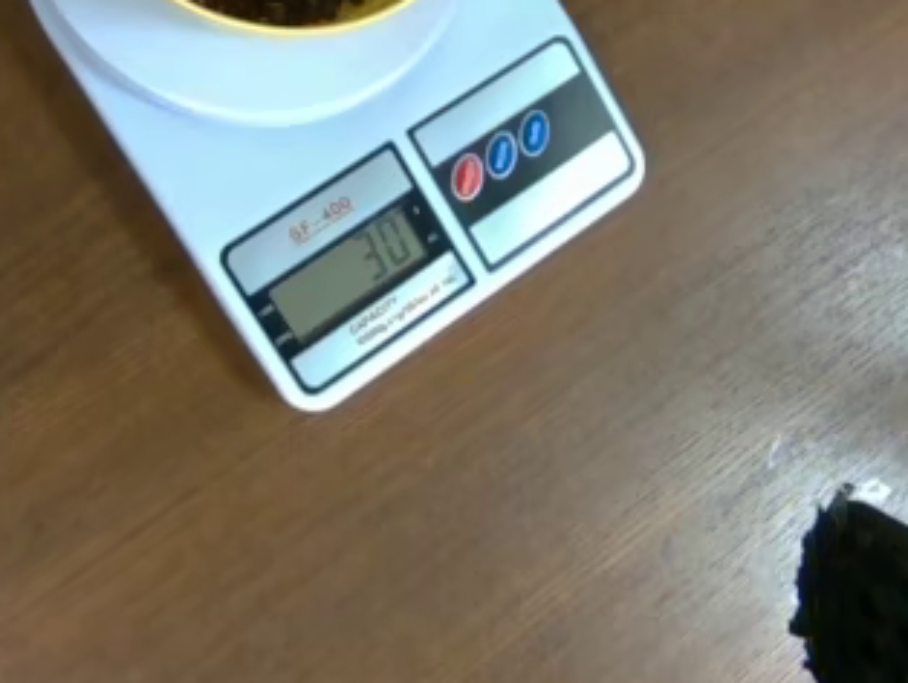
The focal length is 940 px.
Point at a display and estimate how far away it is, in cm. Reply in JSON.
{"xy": [377, 253], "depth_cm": 31.0}
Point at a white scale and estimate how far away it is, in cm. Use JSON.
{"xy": [377, 163], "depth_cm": 30.8}
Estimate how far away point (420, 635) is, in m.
0.316
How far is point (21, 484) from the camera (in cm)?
29.5
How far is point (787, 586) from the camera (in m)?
0.347
